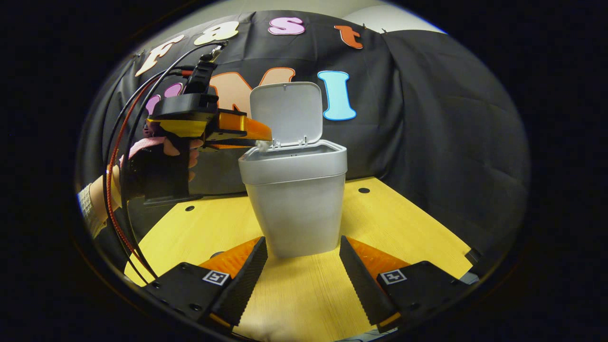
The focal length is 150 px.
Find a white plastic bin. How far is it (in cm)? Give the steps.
Pixel: (292, 175)
Edge pixels: (241, 174), (346, 164)
Size in the image = √((346 - 241)² + (174 - 164)²) = 105 px
Real size ≈ 18.3 cm
Distance from the camera = focal length × real size / size in the image = 150 × 18.3 / 105 = 26.1 cm
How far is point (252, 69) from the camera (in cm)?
43.2
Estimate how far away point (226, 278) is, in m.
0.061
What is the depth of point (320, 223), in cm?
30.7
